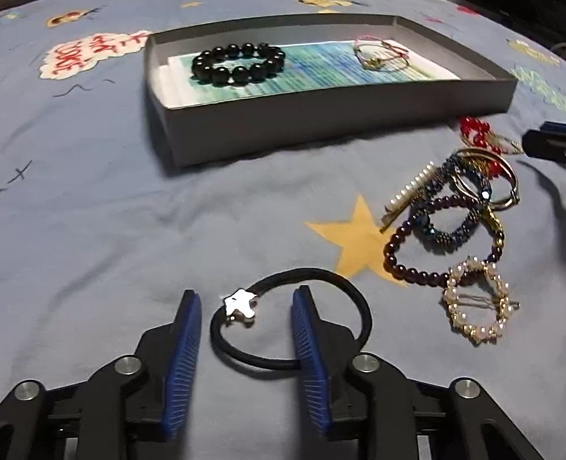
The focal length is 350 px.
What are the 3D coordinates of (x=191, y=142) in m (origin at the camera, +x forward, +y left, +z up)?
(0.171, 0.047, 0.046)

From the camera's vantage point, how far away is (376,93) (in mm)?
191

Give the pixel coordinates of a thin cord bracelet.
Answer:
(380, 55)

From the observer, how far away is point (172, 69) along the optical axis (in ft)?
0.916

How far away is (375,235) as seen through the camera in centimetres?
15.8

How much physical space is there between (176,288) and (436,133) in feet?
0.644

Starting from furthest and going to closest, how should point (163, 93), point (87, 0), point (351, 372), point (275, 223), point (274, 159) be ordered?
point (87, 0) → point (163, 93) → point (274, 159) → point (275, 223) → point (351, 372)

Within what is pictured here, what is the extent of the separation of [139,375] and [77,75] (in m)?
0.320

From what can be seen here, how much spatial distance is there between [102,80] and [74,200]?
17.1cm

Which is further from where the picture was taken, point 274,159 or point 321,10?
point 321,10

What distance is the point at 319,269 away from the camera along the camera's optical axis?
0.462 ft

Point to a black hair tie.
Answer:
(337, 293)

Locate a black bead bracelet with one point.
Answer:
(239, 64)

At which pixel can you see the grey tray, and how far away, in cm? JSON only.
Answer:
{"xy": [333, 124], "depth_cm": 19.6}

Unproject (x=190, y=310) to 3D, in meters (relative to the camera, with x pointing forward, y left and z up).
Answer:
(0.106, 0.029, -0.026)

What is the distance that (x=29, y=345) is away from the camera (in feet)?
0.319

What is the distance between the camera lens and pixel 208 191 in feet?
0.543

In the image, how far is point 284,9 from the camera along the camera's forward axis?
475mm

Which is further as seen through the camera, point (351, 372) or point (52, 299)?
point (52, 299)

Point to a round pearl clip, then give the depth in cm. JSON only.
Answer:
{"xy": [478, 302], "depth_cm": 13.8}

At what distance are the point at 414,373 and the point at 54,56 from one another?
46.2 cm

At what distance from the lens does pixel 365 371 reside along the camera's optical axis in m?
0.077

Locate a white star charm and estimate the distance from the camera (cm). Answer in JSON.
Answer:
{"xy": [240, 305], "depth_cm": 12.6}
